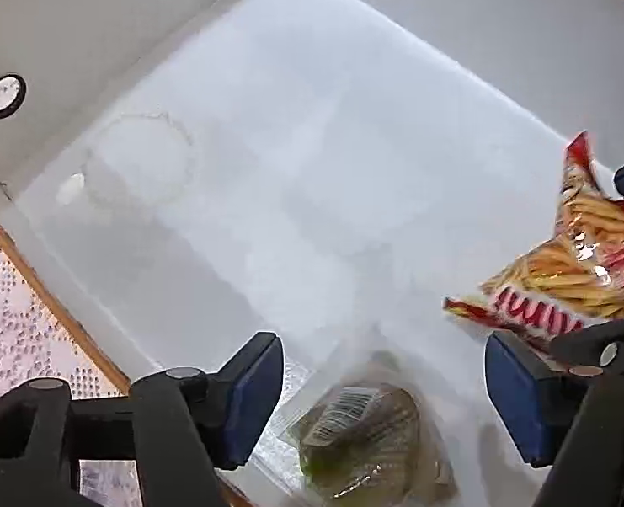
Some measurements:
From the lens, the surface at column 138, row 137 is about 11.6 in away.
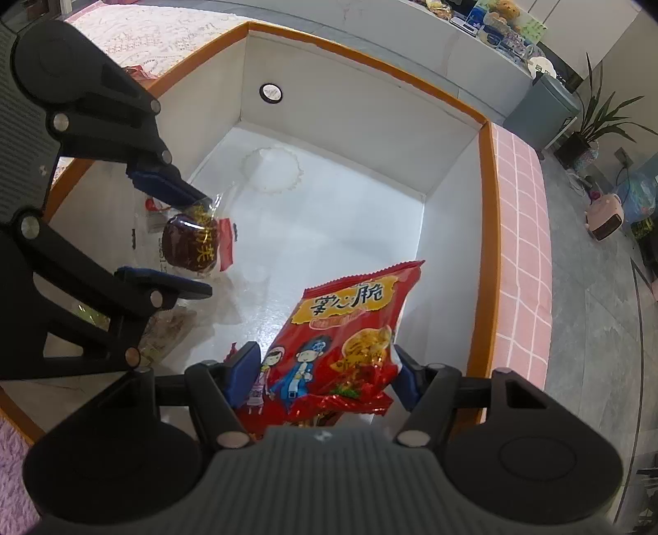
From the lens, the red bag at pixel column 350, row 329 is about 5.1 in away.
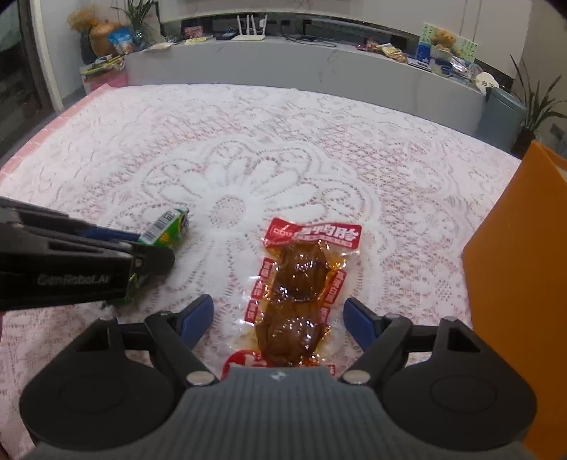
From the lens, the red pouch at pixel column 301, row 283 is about 5.6 in away.
